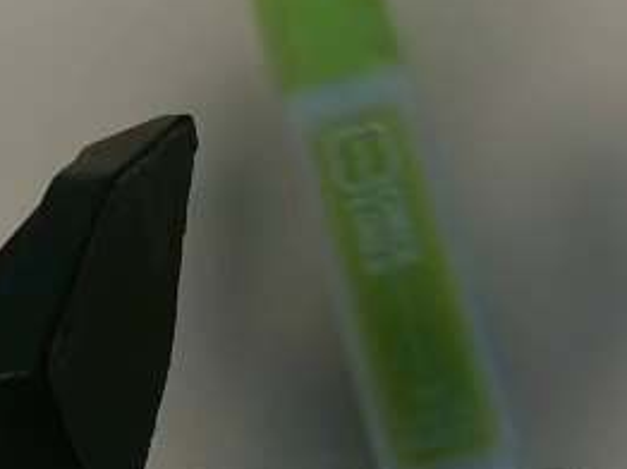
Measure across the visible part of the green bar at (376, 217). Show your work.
Actual size ≈ 2.1 cm
Opposite edges: (327, 231), (435, 202)
Apparent size = sqrt((435 - 327)^2 + (231 - 202)^2) = 112 px
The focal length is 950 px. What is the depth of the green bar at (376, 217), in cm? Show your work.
Depth = focal length * actual size / apparent size = 950 * 2.1 / 112 = 17.8 cm
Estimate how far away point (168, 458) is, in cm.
17.3
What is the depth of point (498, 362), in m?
0.173
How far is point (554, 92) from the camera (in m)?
0.184
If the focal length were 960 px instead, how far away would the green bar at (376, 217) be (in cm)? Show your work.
Depth = focal length * actual size / apparent size = 960 * 2.1 / 112 = 18.0 cm
